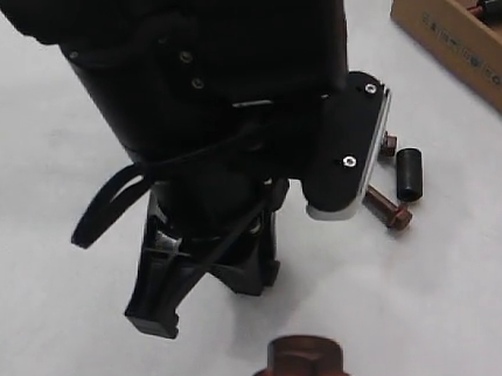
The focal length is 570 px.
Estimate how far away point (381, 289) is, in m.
0.373
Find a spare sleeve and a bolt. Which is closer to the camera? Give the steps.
Spare sleeve: at (410, 174), depth ≈ 39.2 cm
Bolt: at (304, 366), depth ≈ 10.5 cm
Depths: 10.5 < 39.2
Closer to the camera: bolt
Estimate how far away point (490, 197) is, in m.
0.403
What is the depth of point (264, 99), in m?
0.194
